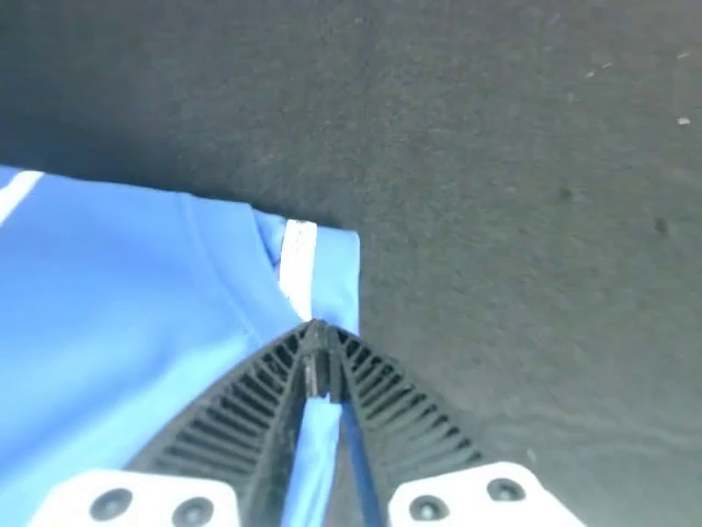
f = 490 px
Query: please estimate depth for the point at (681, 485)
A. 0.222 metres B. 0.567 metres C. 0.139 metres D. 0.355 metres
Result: A
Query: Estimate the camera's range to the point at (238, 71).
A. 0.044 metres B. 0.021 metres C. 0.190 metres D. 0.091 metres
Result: C
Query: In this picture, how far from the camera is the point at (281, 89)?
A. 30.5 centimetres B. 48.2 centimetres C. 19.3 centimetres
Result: C
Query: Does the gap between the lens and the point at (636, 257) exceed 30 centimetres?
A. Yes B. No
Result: B
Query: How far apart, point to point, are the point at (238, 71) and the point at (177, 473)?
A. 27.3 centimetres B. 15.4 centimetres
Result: B
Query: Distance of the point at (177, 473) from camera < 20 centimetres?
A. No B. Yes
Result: B
